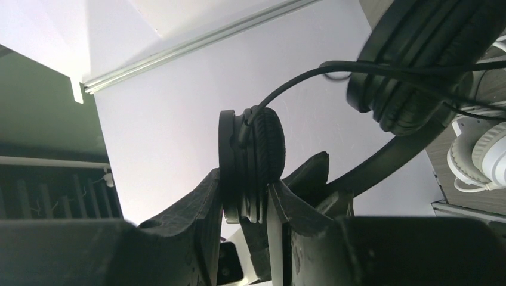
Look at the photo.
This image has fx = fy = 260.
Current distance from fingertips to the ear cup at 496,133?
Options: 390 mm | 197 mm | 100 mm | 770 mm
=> 390 mm
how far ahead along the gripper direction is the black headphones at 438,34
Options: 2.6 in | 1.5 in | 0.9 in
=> 2.6 in
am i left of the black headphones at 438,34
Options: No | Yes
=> Yes
